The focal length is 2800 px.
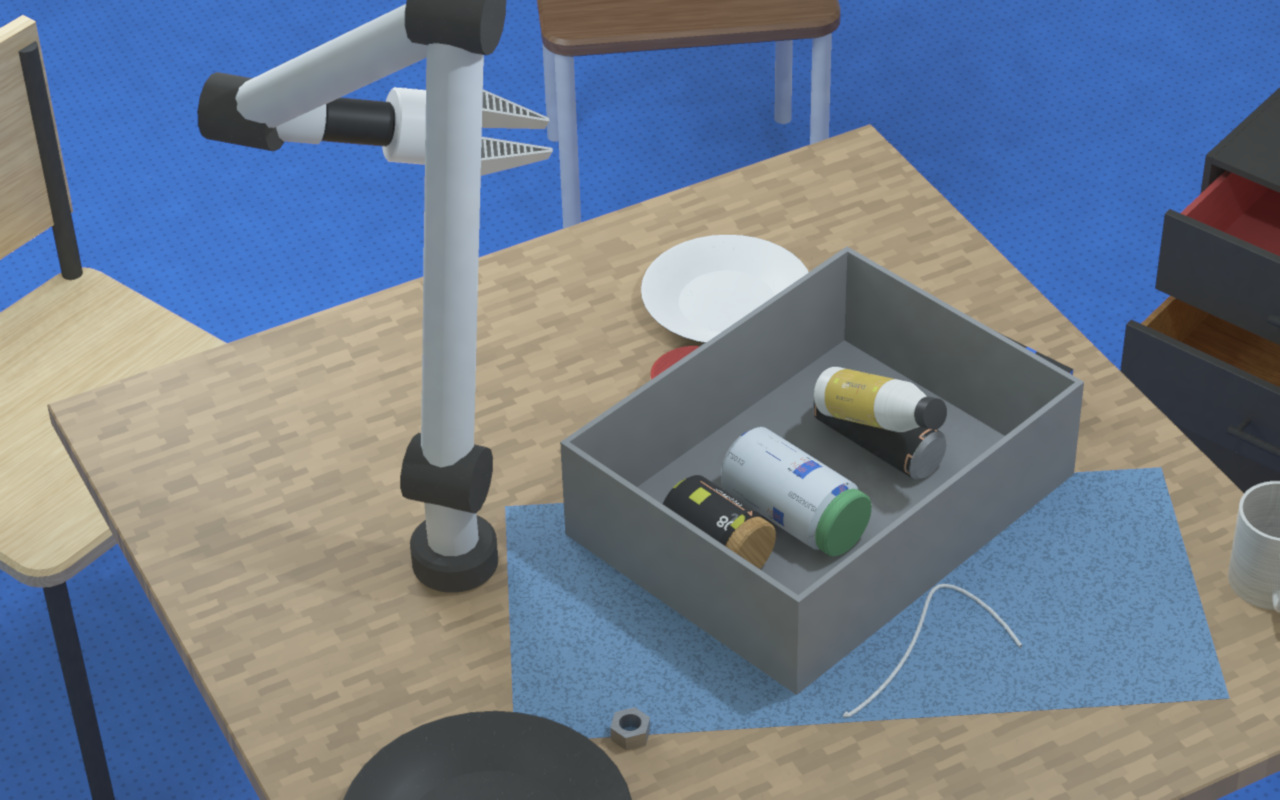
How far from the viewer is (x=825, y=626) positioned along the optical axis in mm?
2500

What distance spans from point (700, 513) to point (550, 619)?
0.560 feet

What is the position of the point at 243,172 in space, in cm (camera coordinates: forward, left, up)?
(459.5, 65.1, 37.3)

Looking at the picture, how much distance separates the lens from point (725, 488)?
268.4 centimetres

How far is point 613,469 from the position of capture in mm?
2680

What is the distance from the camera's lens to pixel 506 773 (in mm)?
2456

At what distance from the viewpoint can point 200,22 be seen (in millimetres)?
4925

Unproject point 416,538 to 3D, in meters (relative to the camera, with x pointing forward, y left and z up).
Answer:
(2.634, 0.210, -0.130)

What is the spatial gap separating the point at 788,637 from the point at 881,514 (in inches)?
9.86

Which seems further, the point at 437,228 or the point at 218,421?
the point at 218,421

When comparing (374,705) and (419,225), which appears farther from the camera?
(419,225)

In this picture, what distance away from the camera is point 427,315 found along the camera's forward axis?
8.143 ft

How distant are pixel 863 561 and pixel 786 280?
1.725 feet

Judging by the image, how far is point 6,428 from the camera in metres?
3.45

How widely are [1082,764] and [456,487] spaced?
0.61 meters

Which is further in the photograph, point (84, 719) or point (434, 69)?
point (84, 719)

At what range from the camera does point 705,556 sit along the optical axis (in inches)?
99.10
